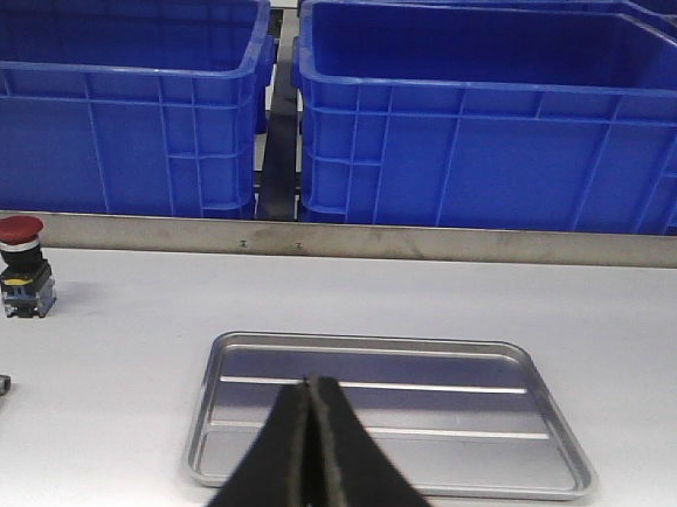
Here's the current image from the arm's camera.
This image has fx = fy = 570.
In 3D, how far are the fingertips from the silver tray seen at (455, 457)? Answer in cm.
The fingertips are 26.6 centimetres from the silver tray seen at (455, 457).
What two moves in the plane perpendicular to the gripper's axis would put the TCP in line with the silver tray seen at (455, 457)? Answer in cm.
To center the silver tray seen at (455, 457) on the tool axis, the gripper moves 9.0 centimetres to the right and 16.1 centimetres down.
